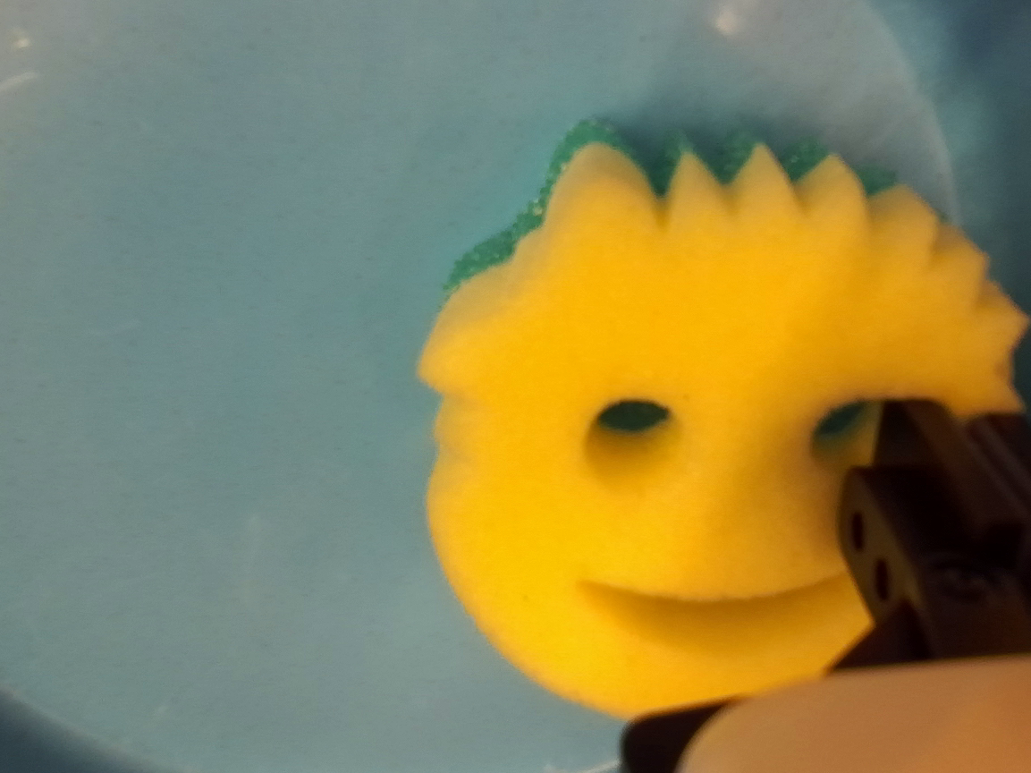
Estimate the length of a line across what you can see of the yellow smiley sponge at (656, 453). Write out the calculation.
Physical span ≈ 9.4 cm
Edge pixels: (513, 662), (852, 170)
Span in the image = sqrt((852 - 513)^2 + (662 - 170)^2) = 597 px
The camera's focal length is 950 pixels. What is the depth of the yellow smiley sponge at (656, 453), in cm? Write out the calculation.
Depth = focal length * physical span / span in the image = 950 * 9.4 / 597 = 15.0 cm
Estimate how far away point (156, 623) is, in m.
0.204
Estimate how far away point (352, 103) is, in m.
0.152
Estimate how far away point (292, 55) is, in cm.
14.6
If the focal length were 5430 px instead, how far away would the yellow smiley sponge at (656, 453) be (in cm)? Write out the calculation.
Depth = focal length * physical span / span in the image = 5430 * 9.4 / 597 = 85.5 cm
